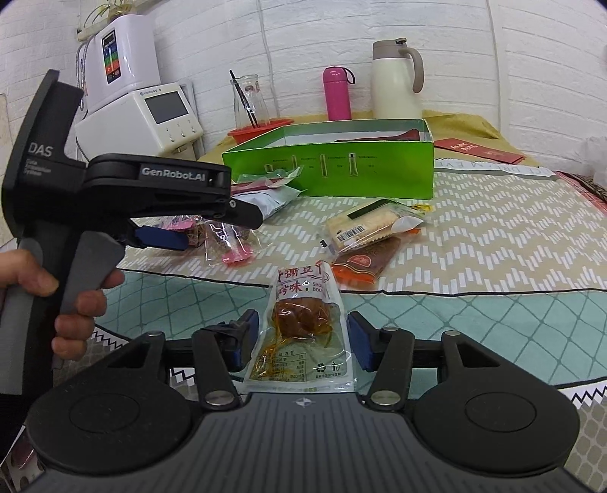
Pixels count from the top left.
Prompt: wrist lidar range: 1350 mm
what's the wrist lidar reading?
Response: 1350 mm

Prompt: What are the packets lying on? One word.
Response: Tablecloth

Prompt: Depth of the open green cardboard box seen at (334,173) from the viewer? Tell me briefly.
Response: About 32.9 centimetres.

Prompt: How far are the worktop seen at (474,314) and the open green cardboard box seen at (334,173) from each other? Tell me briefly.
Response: That's roughly 23.1 centimetres.

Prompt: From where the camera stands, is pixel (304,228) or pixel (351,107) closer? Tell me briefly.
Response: That's pixel (304,228).

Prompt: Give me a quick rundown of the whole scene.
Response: A hand-held gripper is lined up with a clear packet of brown food on a table with a patterned cloth, with more packets lying behind it. Further back there's an open green box, a pink bottle, a pale jug with a grey lid and a glass container with something dark sticking out. White machines stand at the left against a white brick wall.

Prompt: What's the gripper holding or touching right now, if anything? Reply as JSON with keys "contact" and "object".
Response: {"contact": "unclear", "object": "clear plastic packet with brown contents, between the jaws but maybe not touched yet"}

